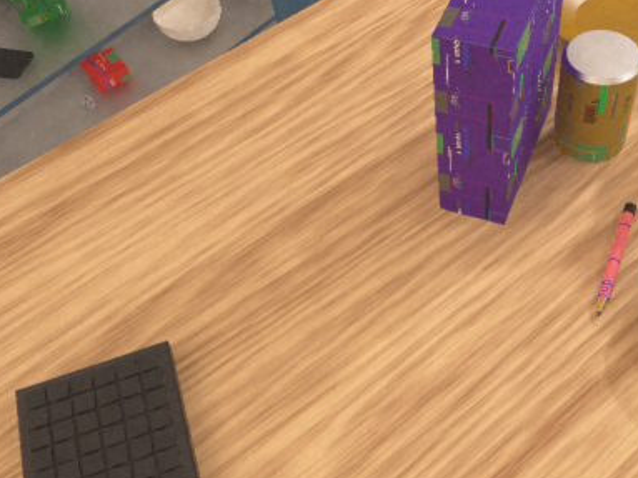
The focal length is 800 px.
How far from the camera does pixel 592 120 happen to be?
0.732 metres

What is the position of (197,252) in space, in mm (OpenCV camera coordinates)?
(-113, 13, 787)

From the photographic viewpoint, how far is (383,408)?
65.5 centimetres

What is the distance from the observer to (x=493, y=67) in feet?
1.995

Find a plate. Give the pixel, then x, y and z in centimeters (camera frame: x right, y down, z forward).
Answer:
(628, 4), at (36.1, -27.5, 91.1)

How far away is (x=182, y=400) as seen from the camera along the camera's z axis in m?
0.684

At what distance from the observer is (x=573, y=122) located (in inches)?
29.37

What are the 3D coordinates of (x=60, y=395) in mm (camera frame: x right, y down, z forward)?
(-211, 131, 694)

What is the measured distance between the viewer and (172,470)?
0.639 metres

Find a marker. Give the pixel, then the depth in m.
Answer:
(615, 257), 0.695 m

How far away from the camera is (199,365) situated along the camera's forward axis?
710 mm

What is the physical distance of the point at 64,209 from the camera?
2.777 feet
